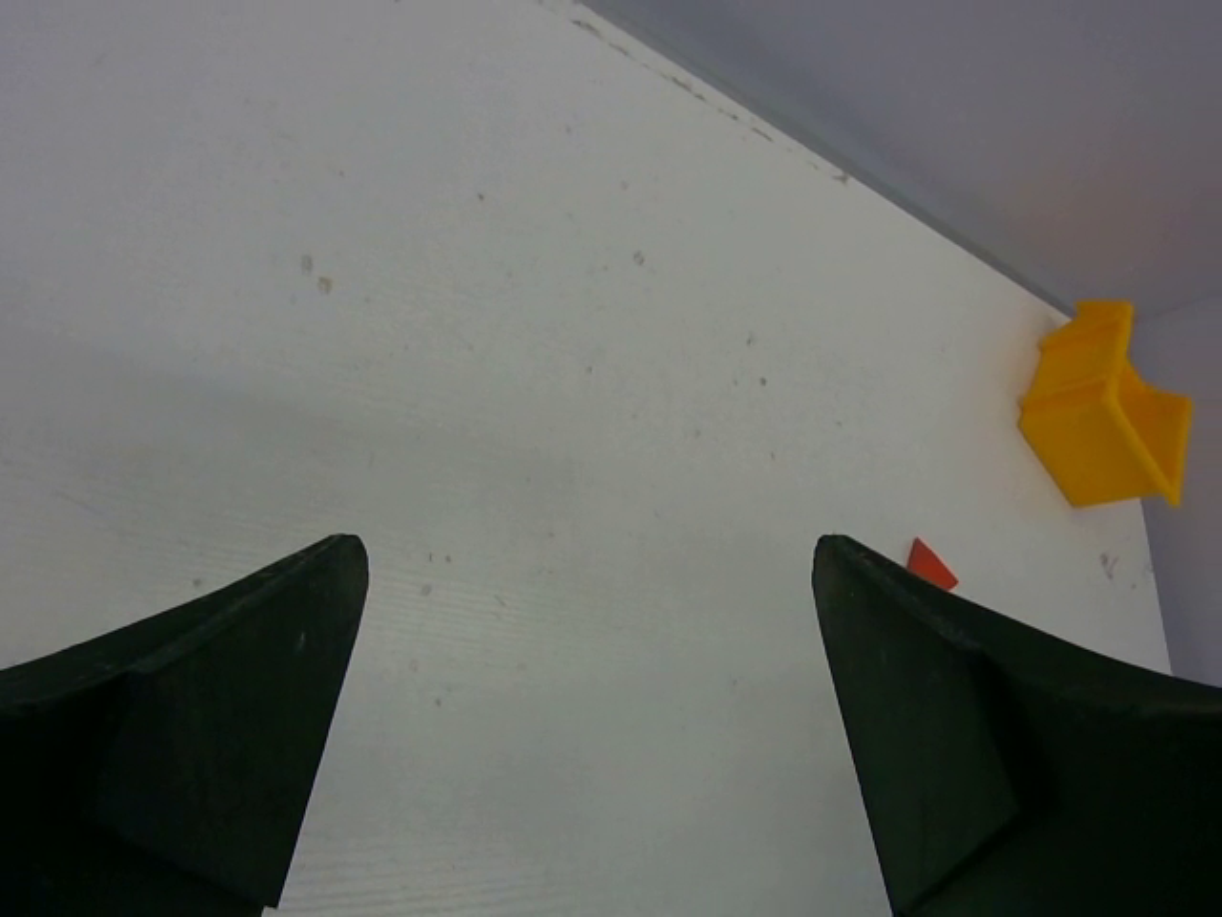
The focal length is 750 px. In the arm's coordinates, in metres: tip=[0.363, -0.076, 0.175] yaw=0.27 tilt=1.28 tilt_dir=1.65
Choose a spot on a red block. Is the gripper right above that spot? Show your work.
Red block: pixel (930, 562)
Where the gripper would land: (348, 668)
Error right in the image ≈ 0.371 m
Error up in the image ≈ 0.091 m
Image right, in the arm's axes = (cos(yaw), sin(yaw)) = (cos(0.27), sin(0.27)) = (0.964, 0.267)
Image up, in the arm's axes = (-sin(yaw), cos(yaw)) = (-0.267, 0.964)
Move = error right · image right + error up · image up = 0.371 · (0.964, 0.267) + 0.091 · (-0.267, 0.964) = (0.333, 0.187) m
Target = tip + move = (0.363, -0.076) + (0.333, 0.187) = (0.696, 0.111) m
Distance to move = √(0.333² + 0.187²) = 0.382 m
Lined up (within 0.02 m)? 0.382 ≥ 0.02, so no
